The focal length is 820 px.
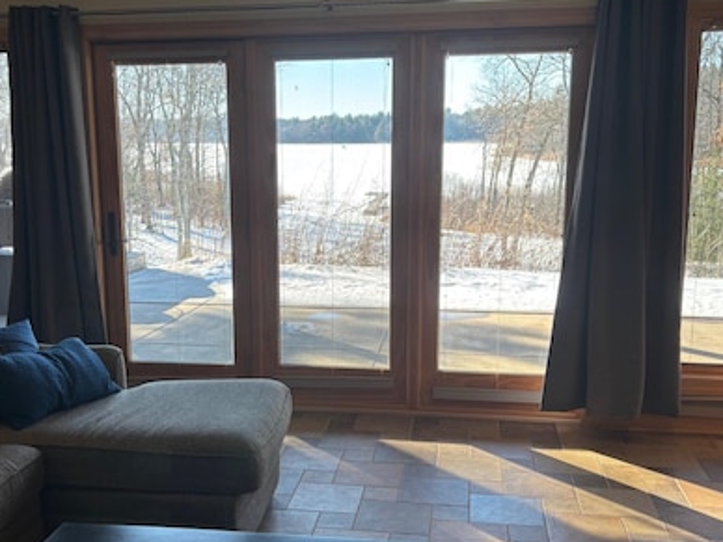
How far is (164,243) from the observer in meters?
4.42

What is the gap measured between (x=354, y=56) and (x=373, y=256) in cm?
102

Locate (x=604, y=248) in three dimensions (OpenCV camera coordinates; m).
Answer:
(1.13, -0.10, 3.92)

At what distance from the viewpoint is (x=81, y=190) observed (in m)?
4.13

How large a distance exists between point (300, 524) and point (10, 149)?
106 inches

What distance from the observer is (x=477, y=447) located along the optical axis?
3.92 metres

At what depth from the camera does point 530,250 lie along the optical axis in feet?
13.9

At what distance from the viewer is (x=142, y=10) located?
4139 millimetres

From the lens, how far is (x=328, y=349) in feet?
14.6

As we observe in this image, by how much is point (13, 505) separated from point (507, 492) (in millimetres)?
1954

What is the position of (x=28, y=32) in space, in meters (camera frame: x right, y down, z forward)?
(-1.67, -1.20, 4.04)

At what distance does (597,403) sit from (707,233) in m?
0.99

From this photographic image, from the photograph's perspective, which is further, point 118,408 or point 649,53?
point 649,53

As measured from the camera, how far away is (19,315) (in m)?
4.19

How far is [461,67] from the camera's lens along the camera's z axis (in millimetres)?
4160

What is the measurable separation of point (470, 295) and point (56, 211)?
220cm

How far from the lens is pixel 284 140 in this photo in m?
4.30

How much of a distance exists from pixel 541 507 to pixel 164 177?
2.53 metres

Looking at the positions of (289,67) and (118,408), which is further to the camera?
(289,67)

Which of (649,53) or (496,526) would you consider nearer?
(496,526)

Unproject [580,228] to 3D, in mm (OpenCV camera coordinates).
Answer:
(1026, -198, 3947)
